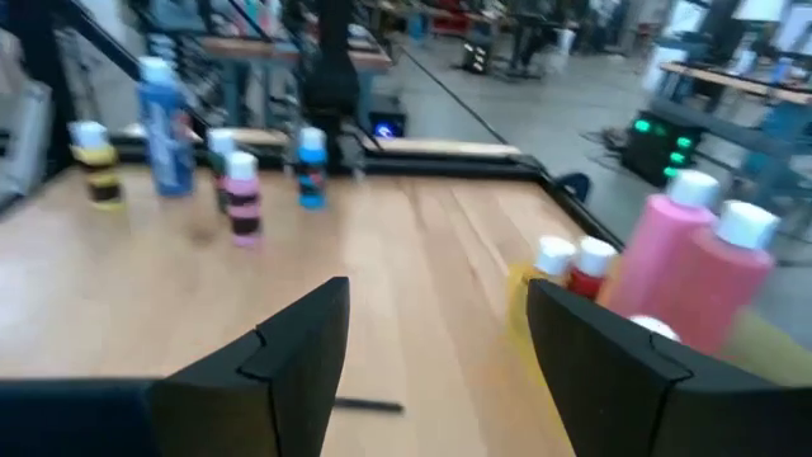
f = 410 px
Is the white cap at column 749, row 222 within a 40cm straight-line reach from the fingertips of the gripper? Reply YES or NO.
YES.

Is the pink bottle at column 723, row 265 more than 49cm distant from the gripper fingertips along a straight line? Reply YES or NO.
NO.

